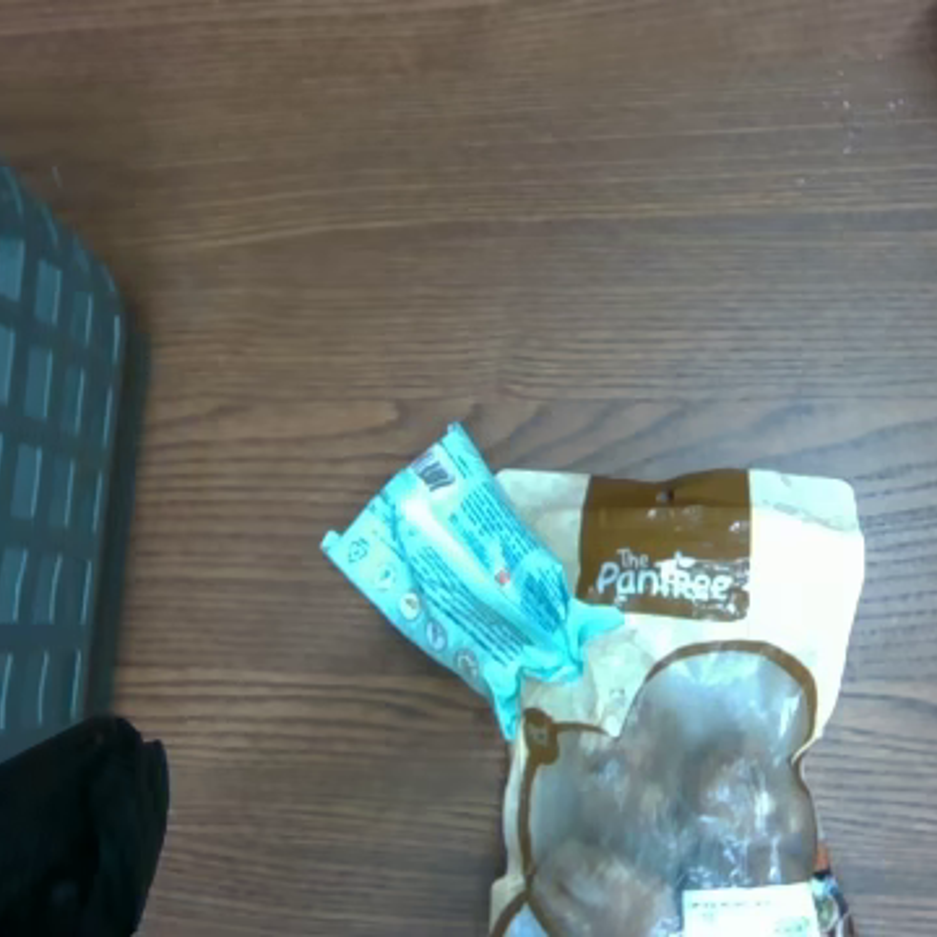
To touch the snack packet seen at <665, 847> and then the teal packet seen at <438, 555>, should the gripper travel to the left or right?
Answer:
Left.
If the photo were read like a map with north at the top, which of the snack packet seen at <665, 847> or the teal packet seen at <438, 555> would be further north?
Answer:
The teal packet.
From the camera's view, which side of the teal packet seen at <438, 555>, left or right, is farther from the gripper?
Answer:
Left.
